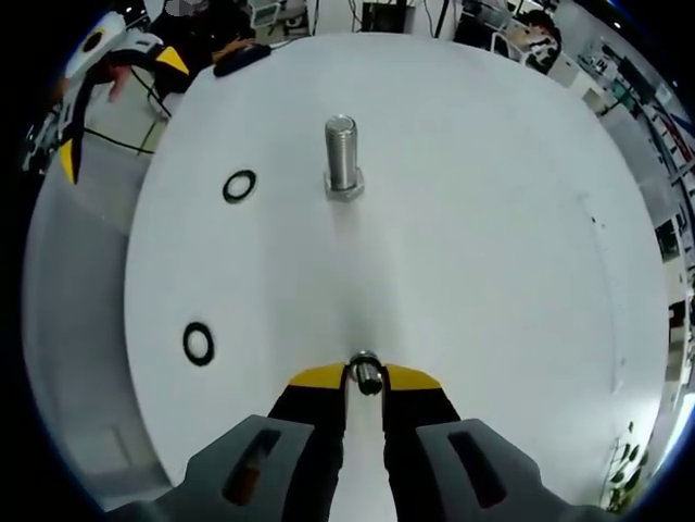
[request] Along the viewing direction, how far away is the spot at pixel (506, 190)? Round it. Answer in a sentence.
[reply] I'd say 18 cm.
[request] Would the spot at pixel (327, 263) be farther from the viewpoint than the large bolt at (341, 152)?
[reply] Yes.
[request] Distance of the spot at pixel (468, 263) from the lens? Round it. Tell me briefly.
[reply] 16 cm, roughly.
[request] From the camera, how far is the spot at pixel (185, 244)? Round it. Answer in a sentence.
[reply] I'd say 16 cm.
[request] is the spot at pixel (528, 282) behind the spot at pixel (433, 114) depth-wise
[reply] No.
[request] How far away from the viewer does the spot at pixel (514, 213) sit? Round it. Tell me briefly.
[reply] Maybe 18 cm.
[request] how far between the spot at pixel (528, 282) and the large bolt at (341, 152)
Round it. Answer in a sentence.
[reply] My estimate is 18 cm.
